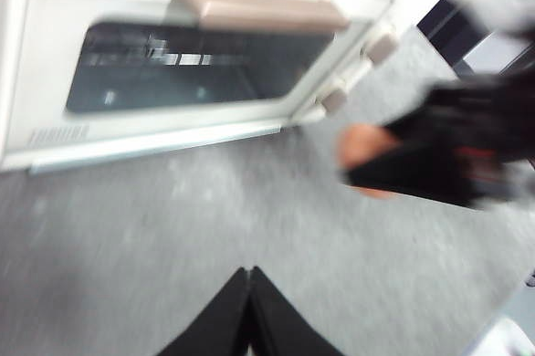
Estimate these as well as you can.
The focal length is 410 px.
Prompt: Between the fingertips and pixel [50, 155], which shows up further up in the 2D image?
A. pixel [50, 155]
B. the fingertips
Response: A.

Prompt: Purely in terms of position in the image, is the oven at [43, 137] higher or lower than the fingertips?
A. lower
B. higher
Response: B.

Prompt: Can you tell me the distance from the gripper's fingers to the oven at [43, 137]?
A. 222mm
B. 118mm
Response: A.

